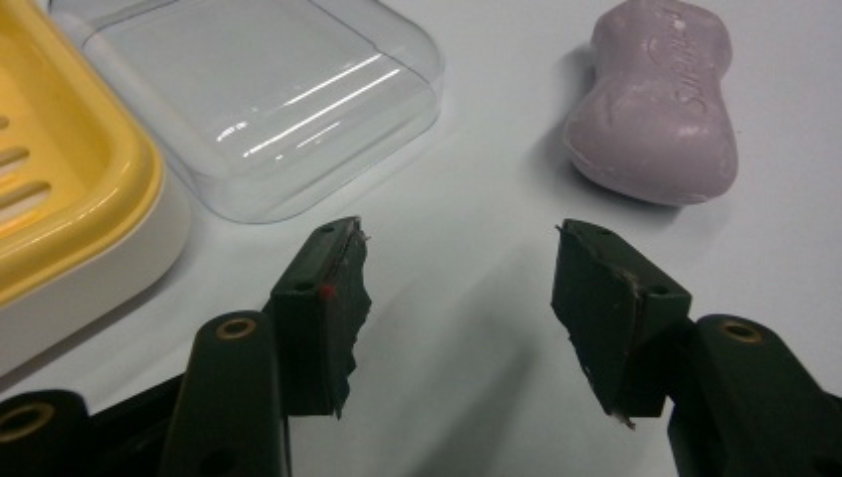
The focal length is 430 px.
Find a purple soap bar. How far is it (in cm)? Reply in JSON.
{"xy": [648, 132], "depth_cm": 12.0}
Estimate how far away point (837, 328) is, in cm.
12.1
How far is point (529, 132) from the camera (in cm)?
15.8
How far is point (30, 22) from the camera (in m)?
0.12
